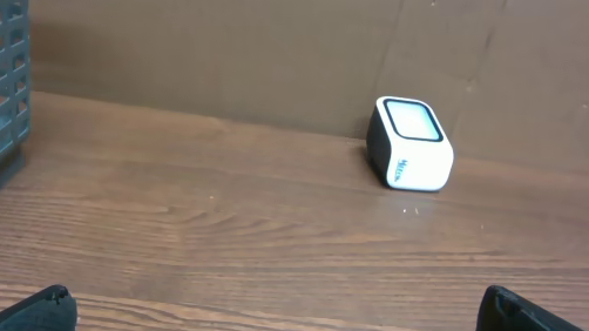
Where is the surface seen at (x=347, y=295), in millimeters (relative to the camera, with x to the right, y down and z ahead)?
(46, 114, 337)

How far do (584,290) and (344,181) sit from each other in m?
0.279

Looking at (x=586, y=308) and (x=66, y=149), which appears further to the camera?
(x=66, y=149)

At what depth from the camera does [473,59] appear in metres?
0.597

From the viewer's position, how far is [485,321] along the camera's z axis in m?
0.084

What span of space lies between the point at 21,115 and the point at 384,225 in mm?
401

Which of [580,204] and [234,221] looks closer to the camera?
[234,221]

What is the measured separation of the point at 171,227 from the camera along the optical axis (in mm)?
368

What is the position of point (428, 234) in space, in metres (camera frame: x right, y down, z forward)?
(0.152, 0.078, 0.441)

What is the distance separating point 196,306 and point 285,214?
0.157m

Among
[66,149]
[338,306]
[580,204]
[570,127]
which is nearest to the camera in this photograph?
[338,306]

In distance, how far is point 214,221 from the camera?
1.272 feet

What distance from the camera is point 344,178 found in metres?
0.518

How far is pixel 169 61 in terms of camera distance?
59.0 cm

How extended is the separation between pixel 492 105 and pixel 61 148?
2.087 ft

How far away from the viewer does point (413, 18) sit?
22.31 inches

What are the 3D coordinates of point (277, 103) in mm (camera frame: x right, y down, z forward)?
(-29, -100, 625)

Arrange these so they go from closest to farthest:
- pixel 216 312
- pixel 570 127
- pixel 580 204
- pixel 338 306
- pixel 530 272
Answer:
pixel 216 312 < pixel 338 306 < pixel 530 272 < pixel 580 204 < pixel 570 127

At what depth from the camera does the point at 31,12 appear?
552mm

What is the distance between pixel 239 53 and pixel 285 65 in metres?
0.073

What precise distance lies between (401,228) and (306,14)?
0.332 metres

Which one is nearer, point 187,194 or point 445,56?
point 187,194

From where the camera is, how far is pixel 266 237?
1.253 feet
